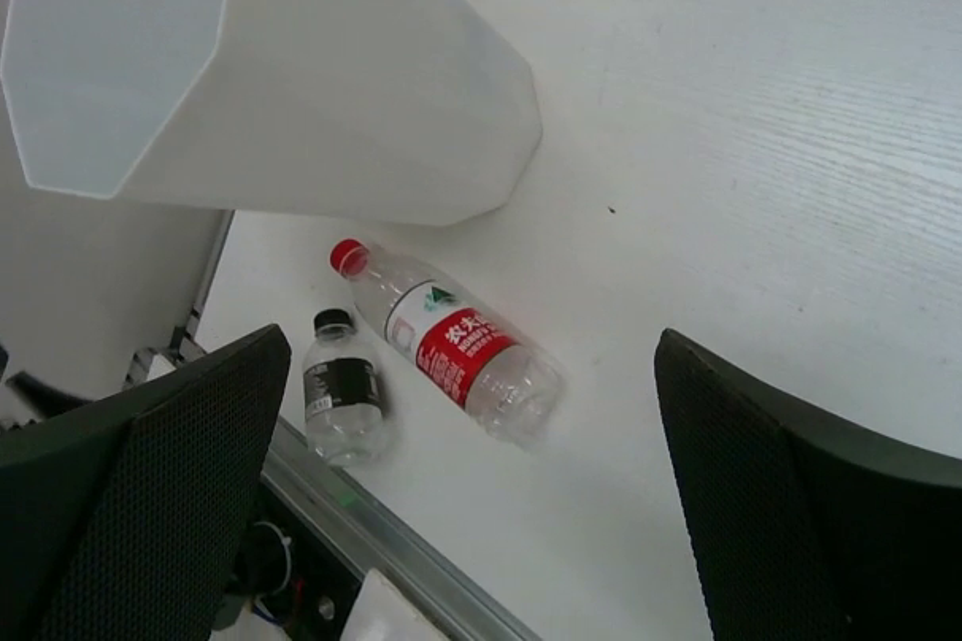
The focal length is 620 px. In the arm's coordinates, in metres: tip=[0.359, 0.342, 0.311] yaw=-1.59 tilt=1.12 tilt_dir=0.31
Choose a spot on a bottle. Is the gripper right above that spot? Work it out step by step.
Bottle: pixel (497, 378)
Spot straight below the gripper: (743, 347)
Error right in the picture ≈ -0.149 m
Error up in the picture ≈ -0.022 m
Picture right, in the arm's axes = (cos(yaw), sin(yaw)) = (cos(-1.59), sin(-1.59)) = (-0.019, -1.000)
Picture up, in the arm's axes = (-sin(yaw), cos(yaw)) = (1.000, -0.019)
Move = error right × picture right + error up × picture up = -0.149 × (-0.019, -1.000) + (-0.022) × (1.000, -0.019) = (-0.019, 0.149) m
Target = tip + move = (0.359, 0.342) + (-0.019, 0.149) = (0.340, 0.491) m
Distance to move = √((-0.019)² + 0.149²) = 0.150 m
Lined up (within 0.02 m)? 0.150 ≥ 0.02, so no
